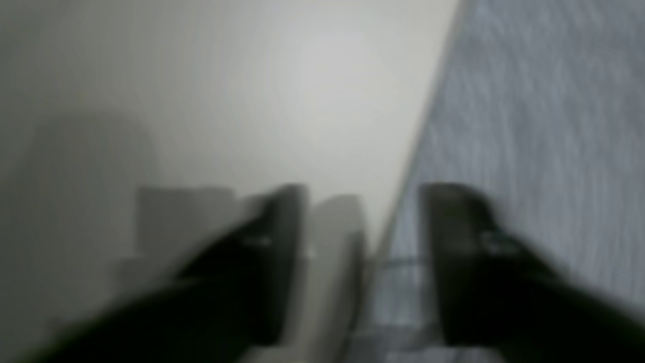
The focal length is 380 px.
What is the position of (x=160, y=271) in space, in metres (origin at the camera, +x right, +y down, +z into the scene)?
(-0.082, 0.047, 0.204)

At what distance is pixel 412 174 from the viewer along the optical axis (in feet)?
0.600

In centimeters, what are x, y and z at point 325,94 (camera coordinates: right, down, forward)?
(0.2, -4.3, 19.4)

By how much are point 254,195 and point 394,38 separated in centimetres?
10.4

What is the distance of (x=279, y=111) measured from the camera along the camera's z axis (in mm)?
199

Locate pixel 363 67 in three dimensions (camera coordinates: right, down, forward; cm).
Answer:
(2.1, -5.5, 19.1)

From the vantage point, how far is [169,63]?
21.0 cm

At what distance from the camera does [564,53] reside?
0.170 meters

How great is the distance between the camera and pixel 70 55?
21.9 centimetres

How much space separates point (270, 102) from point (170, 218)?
0.258ft

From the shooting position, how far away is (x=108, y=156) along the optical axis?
0.213 metres

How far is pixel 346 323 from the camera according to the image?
18.7 cm

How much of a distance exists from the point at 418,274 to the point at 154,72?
0.552ft

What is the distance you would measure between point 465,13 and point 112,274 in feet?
0.724

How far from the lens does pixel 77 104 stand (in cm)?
21.7

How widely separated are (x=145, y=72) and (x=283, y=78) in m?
0.072

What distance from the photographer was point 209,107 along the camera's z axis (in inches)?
8.09
